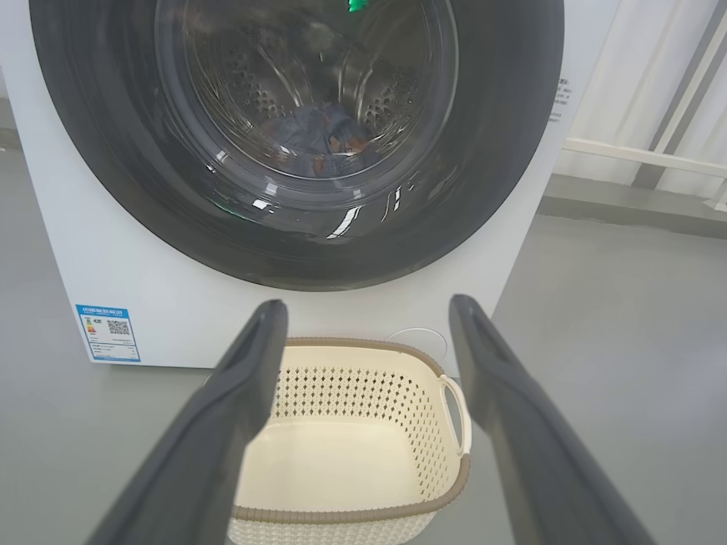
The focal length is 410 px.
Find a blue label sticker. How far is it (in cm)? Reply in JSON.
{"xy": [107, 321], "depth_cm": 53.1}
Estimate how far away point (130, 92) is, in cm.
37.2
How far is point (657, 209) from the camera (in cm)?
144.0
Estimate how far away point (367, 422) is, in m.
0.585
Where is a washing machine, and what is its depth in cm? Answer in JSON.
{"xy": [244, 121], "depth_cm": 44.7}
